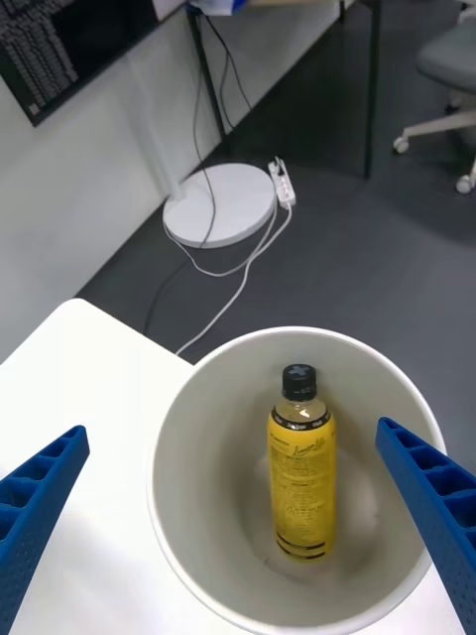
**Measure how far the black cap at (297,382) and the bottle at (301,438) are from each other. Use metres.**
The distance is about 0.048 m.

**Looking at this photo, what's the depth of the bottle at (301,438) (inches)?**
Roughly 13.2 in.

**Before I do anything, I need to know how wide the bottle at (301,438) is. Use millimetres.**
Roughly 59 mm.

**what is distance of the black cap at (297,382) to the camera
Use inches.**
Looks like 13.3 in.

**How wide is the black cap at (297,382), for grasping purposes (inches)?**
1.1 in or so.

